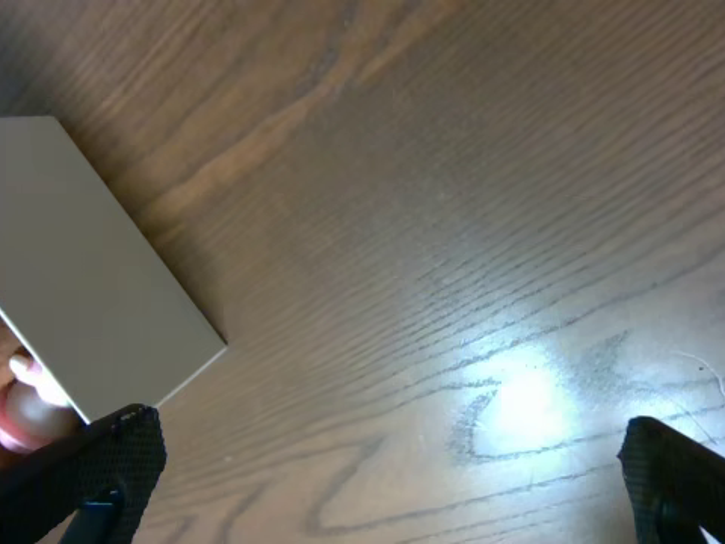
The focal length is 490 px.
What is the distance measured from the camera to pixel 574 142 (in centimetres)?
22.5

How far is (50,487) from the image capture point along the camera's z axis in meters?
0.070

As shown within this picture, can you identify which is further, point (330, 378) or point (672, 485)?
point (330, 378)

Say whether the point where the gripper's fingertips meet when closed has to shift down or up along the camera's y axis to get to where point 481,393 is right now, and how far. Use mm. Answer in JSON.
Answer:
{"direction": "down", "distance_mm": 37}

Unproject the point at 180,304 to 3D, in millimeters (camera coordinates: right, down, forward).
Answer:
(-116, 21, 319)

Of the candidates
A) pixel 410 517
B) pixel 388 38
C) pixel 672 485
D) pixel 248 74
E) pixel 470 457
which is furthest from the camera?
pixel 410 517

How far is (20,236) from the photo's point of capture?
259 mm

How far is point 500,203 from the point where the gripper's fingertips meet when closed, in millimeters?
178

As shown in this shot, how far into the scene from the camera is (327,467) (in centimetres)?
34.0

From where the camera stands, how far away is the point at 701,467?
0.233ft

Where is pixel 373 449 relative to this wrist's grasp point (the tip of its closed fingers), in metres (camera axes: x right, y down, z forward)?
(0.003, 0.082, 0.227)

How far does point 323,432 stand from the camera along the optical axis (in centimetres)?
33.0

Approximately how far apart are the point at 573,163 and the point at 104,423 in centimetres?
21.8

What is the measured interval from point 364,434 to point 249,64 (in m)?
0.232

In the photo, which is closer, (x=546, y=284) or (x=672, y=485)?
(x=672, y=485)

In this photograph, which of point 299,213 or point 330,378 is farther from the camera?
point 330,378

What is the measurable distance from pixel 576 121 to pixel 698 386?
149 mm

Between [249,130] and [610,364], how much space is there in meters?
0.234

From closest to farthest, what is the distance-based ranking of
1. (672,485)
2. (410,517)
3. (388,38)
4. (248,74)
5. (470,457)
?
(672,485) → (388,38) → (248,74) → (470,457) → (410,517)

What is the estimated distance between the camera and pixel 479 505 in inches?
12.14

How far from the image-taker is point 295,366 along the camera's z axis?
0.320m

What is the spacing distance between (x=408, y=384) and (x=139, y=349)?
15.5 cm

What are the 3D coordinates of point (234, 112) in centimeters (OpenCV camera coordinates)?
(-7.1, -8.9, 27.6)

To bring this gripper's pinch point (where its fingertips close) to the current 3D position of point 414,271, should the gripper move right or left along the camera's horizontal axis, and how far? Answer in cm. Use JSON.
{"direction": "right", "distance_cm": 2.4}

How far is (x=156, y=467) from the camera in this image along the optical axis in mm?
99

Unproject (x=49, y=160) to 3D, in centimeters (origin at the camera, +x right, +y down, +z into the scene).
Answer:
(-18.4, -6.5, 29.6)

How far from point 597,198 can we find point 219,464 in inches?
12.50
